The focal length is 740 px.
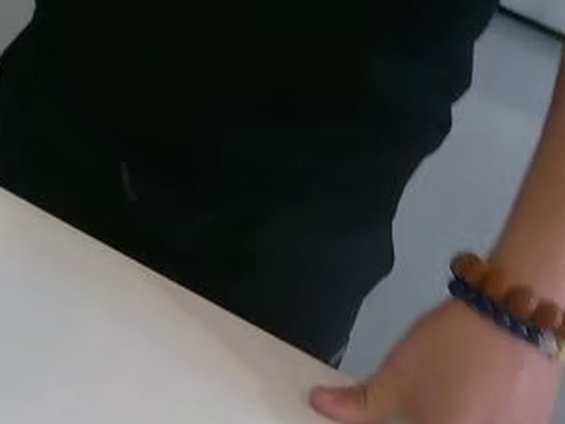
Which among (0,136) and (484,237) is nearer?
(0,136)

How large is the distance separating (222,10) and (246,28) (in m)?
0.019

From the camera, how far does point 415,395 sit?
1.191 feet

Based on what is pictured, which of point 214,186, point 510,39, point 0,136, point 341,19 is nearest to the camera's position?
point 341,19

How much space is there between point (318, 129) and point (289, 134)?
0.021m

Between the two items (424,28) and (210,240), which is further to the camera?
(210,240)

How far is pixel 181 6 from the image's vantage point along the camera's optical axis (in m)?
0.483

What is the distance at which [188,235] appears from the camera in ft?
1.843

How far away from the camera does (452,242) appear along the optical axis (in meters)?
1.299

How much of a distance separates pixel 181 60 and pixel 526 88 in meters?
0.832

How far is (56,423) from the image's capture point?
12.13 inches

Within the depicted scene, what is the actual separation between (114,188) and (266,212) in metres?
0.120

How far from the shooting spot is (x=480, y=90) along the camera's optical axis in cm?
120.8

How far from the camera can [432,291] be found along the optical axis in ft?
4.398

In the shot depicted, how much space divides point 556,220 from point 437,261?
973mm

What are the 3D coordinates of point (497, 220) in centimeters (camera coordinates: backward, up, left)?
(-126.8, -1.5, -36.6)

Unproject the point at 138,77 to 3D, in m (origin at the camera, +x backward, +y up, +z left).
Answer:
(-0.516, 0.094, 0.101)

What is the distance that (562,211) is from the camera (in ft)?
1.174

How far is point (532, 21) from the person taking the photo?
3.778 feet

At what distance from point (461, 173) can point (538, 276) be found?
92.7cm

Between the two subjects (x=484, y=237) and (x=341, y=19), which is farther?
(x=484, y=237)

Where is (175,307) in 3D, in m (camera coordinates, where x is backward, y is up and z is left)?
(-0.424, -0.056, 0.062)

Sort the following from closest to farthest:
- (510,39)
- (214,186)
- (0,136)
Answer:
(214,186) → (0,136) → (510,39)
